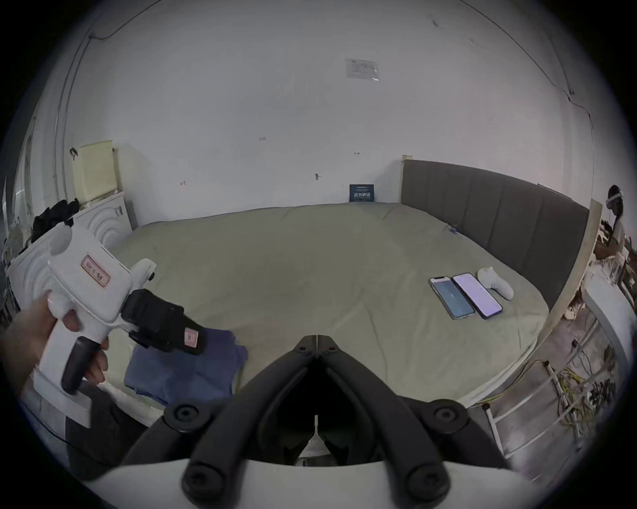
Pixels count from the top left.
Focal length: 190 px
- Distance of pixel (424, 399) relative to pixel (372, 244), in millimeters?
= 502
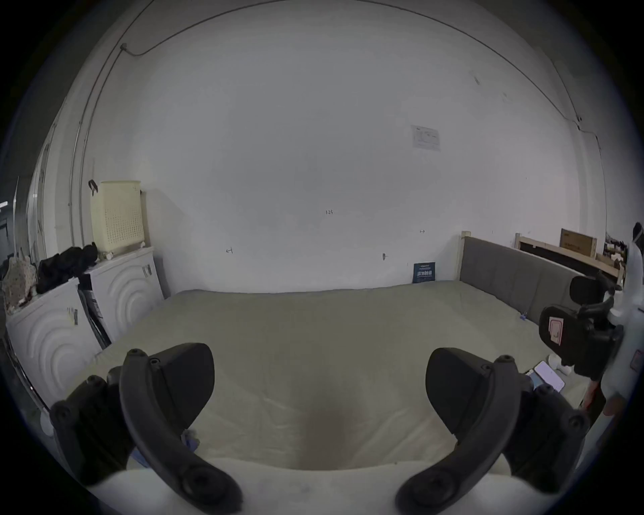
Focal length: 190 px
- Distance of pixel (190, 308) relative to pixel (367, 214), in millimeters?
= 1163
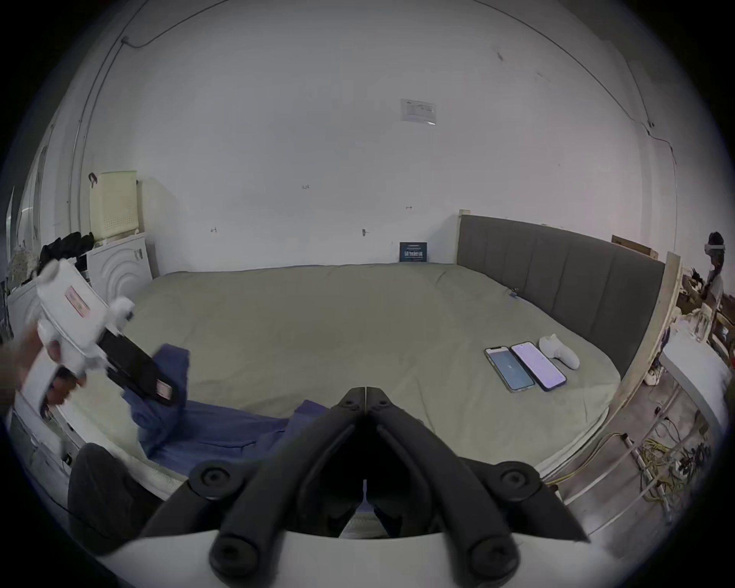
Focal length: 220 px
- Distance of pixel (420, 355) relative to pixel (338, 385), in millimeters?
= 197
